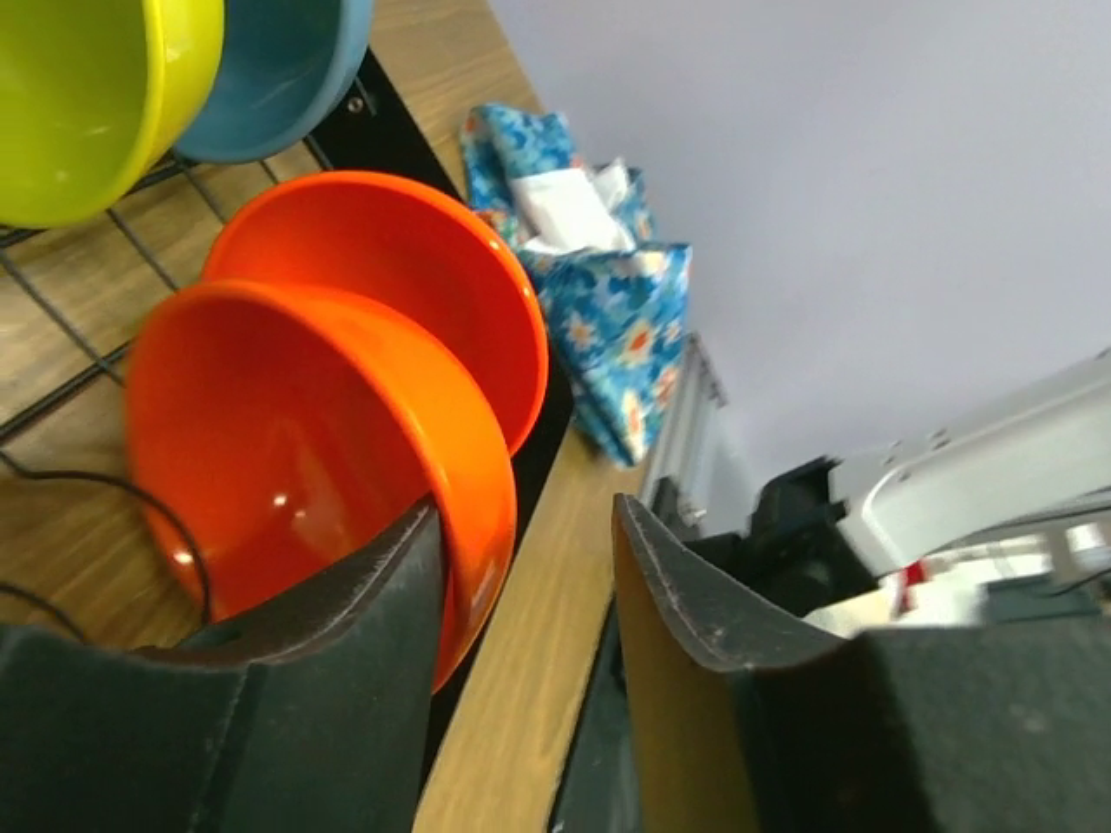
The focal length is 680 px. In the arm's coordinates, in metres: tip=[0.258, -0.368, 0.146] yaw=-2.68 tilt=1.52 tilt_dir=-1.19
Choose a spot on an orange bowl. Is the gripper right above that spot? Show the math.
Orange bowl: pixel (299, 415)
Going straight down, the gripper lands at: (507, 518)
Gap right in the picture ≈ -0.022 m
Gap up in the picture ≈ 0.039 m
Picture right, in the arm's axes = (cos(yaw), sin(yaw)) = (cos(-2.68), sin(-2.68)) = (-0.895, -0.445)
Picture up, in the arm's axes = (-sin(yaw), cos(yaw)) = (0.445, -0.895)
Move = gap right × picture right + gap up × picture up = -0.022 × (-0.895, -0.445) + 0.039 × (0.445, -0.895) = (0.037, -0.025) m
New position = tip + move = (0.258, -0.368) + (0.037, -0.025) = (0.295, -0.393) m
Length of the move = √(0.037² + (-0.025)²) = 0.045 m
Lined up (within 0.02 m)? 0.045 ≥ 0.02, so no
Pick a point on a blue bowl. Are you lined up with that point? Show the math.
Blue bowl: pixel (290, 59)
Going straight down, the gripper lands at: (507, 518)
Gap right in the picture ≈ -0.064 m
Gap up in the picture ≈ 0.146 m
Picture right, in the arm's axes = (cos(yaw), sin(yaw)) = (cos(-2.68), sin(-2.68)) = (-0.895, -0.445)
Picture up, in the arm's axes = (-sin(yaw), cos(yaw)) = (0.445, -0.895)
Move = gap right × picture right + gap up × picture up = -0.064 × (-0.895, -0.445) + 0.146 × (0.445, -0.895) = (0.122, -0.102) m
New position = tip + move = (0.258, -0.368) + (0.122, -0.102) = (0.380, -0.470) m
Length of the move = √(0.122² + (-0.102)²) = 0.159 m
Lined up (within 0.02 m)? 0.159 ≥ 0.02, so no
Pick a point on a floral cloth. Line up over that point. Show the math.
Floral cloth: pixel (615, 304)
Going straight down, the gripper lands at: (507, 518)
Gap right in the picture ≈ 0.141 m
Gap up in the picture ≈ 0.203 m
Picture right, in the arm's axes = (cos(yaw), sin(yaw)) = (cos(-2.68), sin(-2.68)) = (-0.895, -0.445)
Picture up, in the arm's axes = (-sin(yaw), cos(yaw)) = (0.445, -0.895)
Move = gap right × picture right + gap up × picture up = 0.141 × (-0.895, -0.445) + 0.203 × (0.445, -0.895) = (-0.036, -0.244) m
New position = tip + move = (0.258, -0.368) + (-0.036, -0.244) = (0.222, -0.612) m
Length of the move = √((-0.036)² + (-0.244)²) = 0.247 m
Lined up before moving (within 0.02 m)? 0.247 ≥ 0.02, so no
